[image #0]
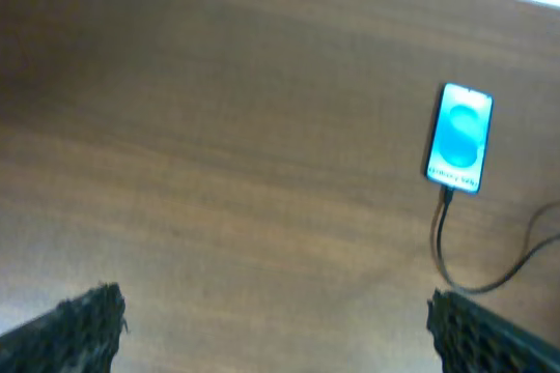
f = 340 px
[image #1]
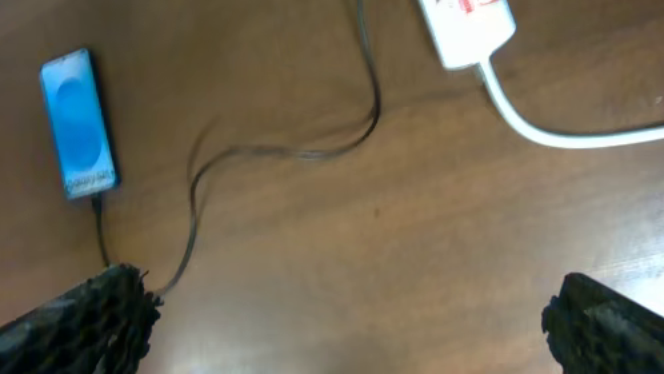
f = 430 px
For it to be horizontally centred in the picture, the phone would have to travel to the right.
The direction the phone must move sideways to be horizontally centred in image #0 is left.
